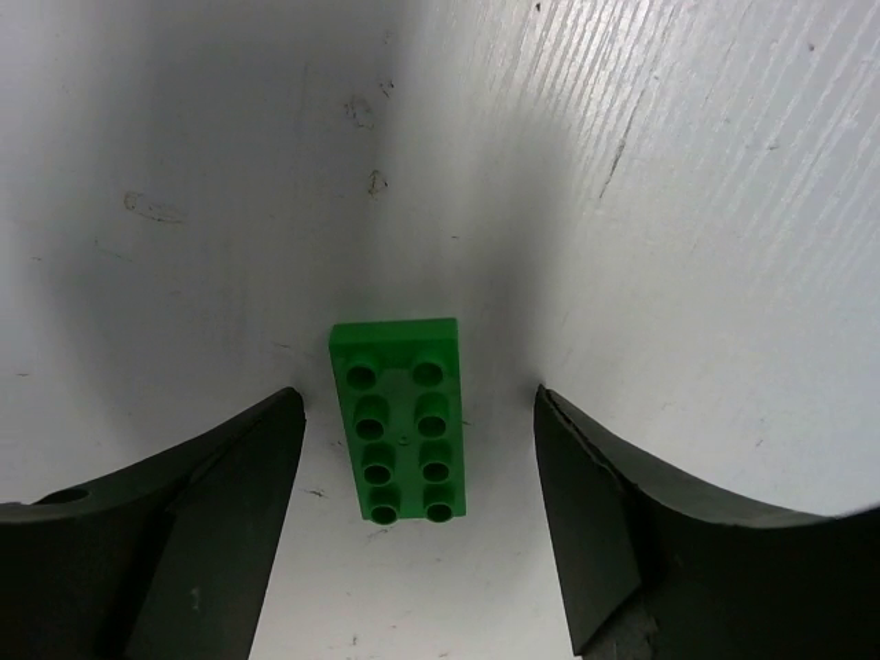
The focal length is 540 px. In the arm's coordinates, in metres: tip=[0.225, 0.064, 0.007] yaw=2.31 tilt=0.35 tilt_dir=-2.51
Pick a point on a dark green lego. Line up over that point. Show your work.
Dark green lego: at (398, 420)
Spot straight below the gripper: (417, 397)
Gap right in the image ≈ -0.005 m
Gap up in the image ≈ -0.001 m
Image right, in the arm's axes = (cos(yaw), sin(yaw)) = (cos(2.31), sin(2.31)) = (-0.674, 0.739)
Image up, in the arm's axes = (-sin(yaw), cos(yaw)) = (-0.739, -0.674)
Move = gap right × image right + gap up × image up = -0.005 × (-0.674, 0.739) + (-0.001) × (-0.739, -0.674) = (0.004, -0.003) m
New position = tip + move = (0.225, 0.064) + (0.004, -0.003) = (0.229, 0.061) m
Distance to move = √(0.004² + (-0.003)²) = 0.005 m
Lined up to begin with (within 0.02 m)? 0.005 < 0.02, so yes
